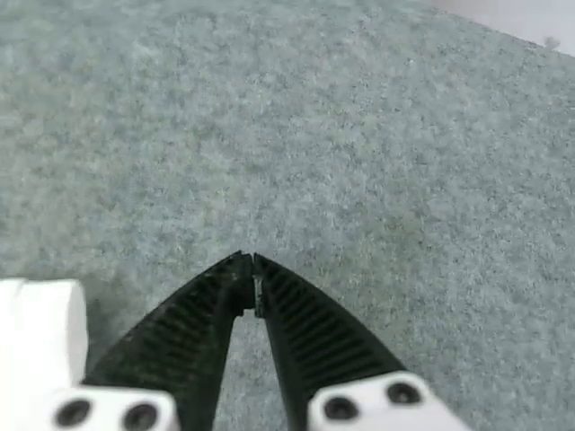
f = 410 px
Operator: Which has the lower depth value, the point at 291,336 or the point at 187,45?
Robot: point at 291,336
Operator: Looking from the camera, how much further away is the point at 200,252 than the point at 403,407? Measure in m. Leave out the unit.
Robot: 0.122
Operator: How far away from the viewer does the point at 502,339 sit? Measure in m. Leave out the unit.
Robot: 0.231
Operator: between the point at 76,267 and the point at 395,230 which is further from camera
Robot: point at 395,230
